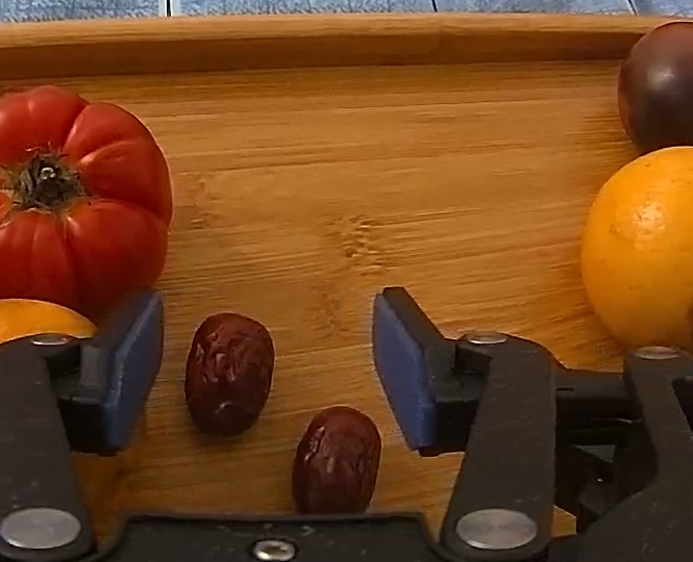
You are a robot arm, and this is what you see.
Q1. Where in the image can you see a large orange?
A1. (686, 252)

Q2. Depth estimate for the bamboo tray @ (381, 179), please. No need to be exact.
A2. roughly 0.25 m

Q3. Tell me: point (73, 64) or point (652, 282), which is nearer the camera?
A3. point (652, 282)

Q4. At which pixel can you see a dried red date, and how far away, in metres?
A4. (230, 374), 0.19 m

Q5. Estimate how far from the lens the ribbed red tomato is. No need to be exact.
A5. roughly 0.18 m

